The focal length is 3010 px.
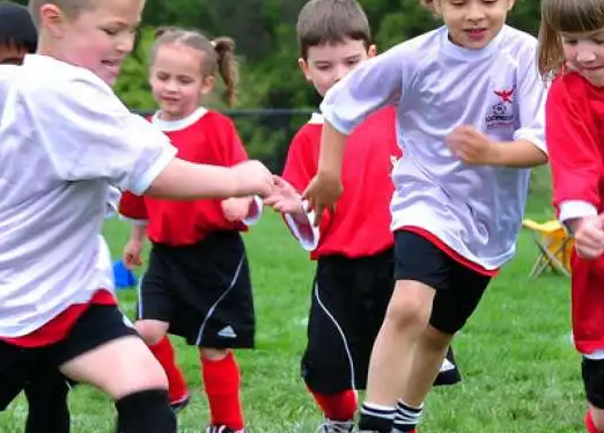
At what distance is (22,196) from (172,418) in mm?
719

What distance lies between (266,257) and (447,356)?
18311 mm

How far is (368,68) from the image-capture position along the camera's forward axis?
33.7 feet

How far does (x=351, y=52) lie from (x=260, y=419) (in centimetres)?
251

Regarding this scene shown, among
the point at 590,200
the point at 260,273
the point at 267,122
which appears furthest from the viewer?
the point at 267,122

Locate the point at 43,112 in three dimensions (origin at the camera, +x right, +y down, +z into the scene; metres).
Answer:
(-0.66, -0.26, 7.69)

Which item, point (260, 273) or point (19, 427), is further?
point (260, 273)

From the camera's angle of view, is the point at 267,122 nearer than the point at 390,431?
No

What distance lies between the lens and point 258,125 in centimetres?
5816

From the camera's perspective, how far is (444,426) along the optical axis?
511 inches

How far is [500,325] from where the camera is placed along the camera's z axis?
19524 millimetres

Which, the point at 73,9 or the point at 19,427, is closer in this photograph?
the point at 73,9

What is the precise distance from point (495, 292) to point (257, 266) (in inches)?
208

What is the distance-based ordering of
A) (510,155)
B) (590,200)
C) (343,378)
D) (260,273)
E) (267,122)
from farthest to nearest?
(267,122), (260,273), (343,378), (510,155), (590,200)

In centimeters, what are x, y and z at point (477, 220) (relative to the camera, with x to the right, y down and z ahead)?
(61, 1, 1044)

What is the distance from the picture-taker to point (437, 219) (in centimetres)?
1035

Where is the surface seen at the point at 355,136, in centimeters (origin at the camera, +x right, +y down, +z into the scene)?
(22, -33, 1241)

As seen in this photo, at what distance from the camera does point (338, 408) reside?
39.5ft

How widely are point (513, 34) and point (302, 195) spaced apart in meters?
0.91

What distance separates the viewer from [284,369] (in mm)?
16787

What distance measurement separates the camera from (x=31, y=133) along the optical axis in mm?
7788

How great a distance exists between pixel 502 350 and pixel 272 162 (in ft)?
125

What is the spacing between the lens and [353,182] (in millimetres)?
12043
